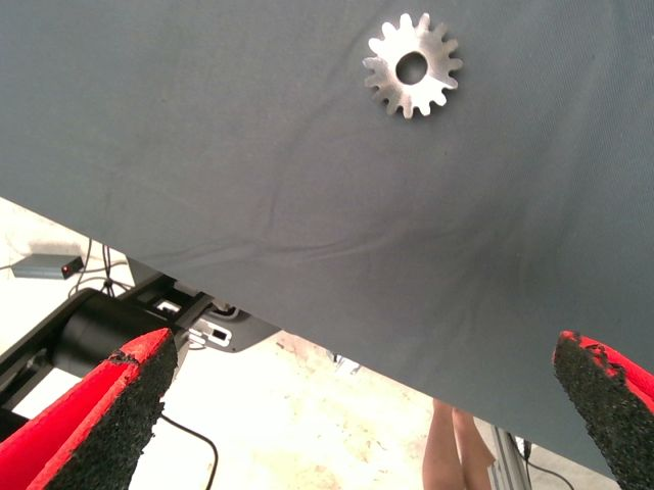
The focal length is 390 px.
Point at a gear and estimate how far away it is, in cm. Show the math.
Position in the image: (405, 41)
Edge pixels: (384, 24), (438, 104)
Span in pixels = sqrt((438 - 384)^2 + (104 - 24)^2) = 97 px
Physical span ≈ 4.8 cm
Distance = focal length * physical span / span in pixels = 390 * 4.8 / 97 = 19.3 cm
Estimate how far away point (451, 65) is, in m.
0.194
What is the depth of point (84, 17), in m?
0.242
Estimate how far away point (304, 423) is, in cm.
169.4
